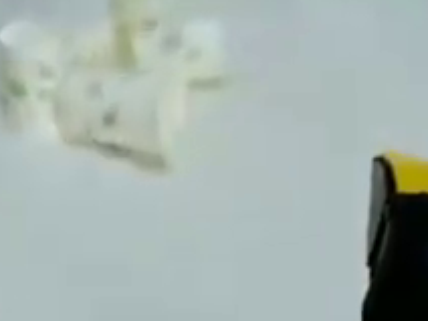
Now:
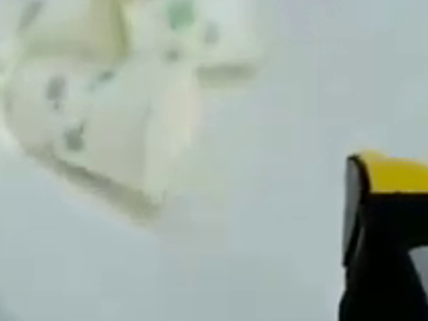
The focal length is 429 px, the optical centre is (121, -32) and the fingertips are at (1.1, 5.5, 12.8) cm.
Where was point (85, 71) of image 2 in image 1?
[114, 77]
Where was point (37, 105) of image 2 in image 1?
[80, 101]
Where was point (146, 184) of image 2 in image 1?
[162, 149]
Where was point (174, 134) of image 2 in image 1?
[173, 120]
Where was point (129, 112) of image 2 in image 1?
[146, 102]
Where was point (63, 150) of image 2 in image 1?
[99, 128]
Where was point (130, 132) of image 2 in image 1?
[148, 113]
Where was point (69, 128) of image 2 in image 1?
[106, 111]
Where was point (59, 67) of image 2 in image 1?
[95, 75]
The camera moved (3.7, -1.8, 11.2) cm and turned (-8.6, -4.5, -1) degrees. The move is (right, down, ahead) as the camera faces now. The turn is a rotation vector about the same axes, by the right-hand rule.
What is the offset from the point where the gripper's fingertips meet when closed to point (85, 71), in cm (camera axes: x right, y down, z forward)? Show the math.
In image 1: (114, 77)
Lens distortion: small
Corrected for the turn = (114, 77) rotated by (8.6, 4.5, 1) degrees = (146, 11)
Shift in x = 146 − 85 = 61 px
Pixels from centre = 146 − 121 = 25 px
Depth = (focal length × move right − pixels from centre × move ahead) ÷ shift = (429 × 3.7 − 25 × 11.2) ÷ 61 = (1587.3 − 280) ÷ 61 = 1307.3 ÷ 61 = 21.4 cm
Right of the camera = (x − centre x) × depth ÷ focal length = (85 − 121) × 21.4 ÷ 429 = -1.8 cm
Down from the camera = (y − centre y) × depth ÷ focal length = (71 − (-32)) × 21.4 ÷ 429 = 5.1 cm
Offset = (right, down, depth) − fingertips = (-1.8, 5.1, 21.4) − (1.1, 5.5, 12.8) = (-2.9, -0.4, 8.6) cm
Is that point where the fingertips would close? no
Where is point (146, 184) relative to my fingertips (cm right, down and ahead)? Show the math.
In image 1: (162, 149)
Lens distortion: significant, but it mostly cancels in the depth
Corrected for the turn = (162, 149) rotated by (8.6, 4.5, 1) degrees = (191, 79)
Shift in y = 79 − 184 = -105 px
Pixels from centre = 79 − (-32) = 111 px
Depth = (focal length × move down − pixels from centre × move ahead) ÷ shift = (429 × (-1.8) − 111 × 11.2) ÷ (-105) = (-772.2 − 1243.2) ÷ (-105) = -2015.4 ÷ (-105) = 19.2 cm
Right of the camera ≈ 1.2 cm
Down from the camera ≈ 10.7 cm
Offset = (right, down, depth) − fingertips = (1.2, 10.7, 19.2) − (1.1, 5.5, 12.8) = (0.1, 5.2, 6.4) cm
Is that point where the fingertips would close? no
